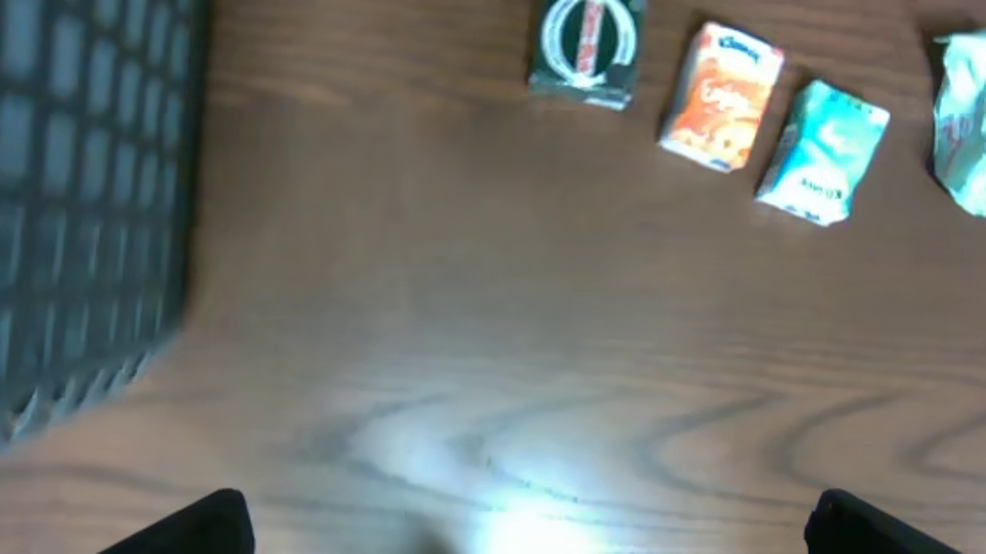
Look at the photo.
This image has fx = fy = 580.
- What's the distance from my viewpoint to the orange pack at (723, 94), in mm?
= 341
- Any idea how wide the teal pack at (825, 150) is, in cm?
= 5.5
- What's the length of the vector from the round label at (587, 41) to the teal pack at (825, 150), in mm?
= 156
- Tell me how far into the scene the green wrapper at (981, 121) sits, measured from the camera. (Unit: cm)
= 35.0
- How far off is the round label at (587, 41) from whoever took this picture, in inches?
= 13.3
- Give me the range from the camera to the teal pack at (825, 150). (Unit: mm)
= 344
